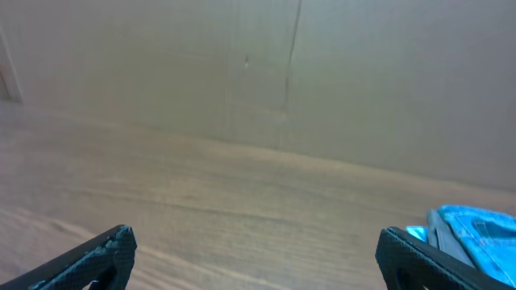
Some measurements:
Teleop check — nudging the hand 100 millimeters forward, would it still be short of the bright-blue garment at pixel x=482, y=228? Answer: Yep
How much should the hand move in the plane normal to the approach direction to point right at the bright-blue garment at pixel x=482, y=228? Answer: 300 millimeters right, then 173 millimeters down
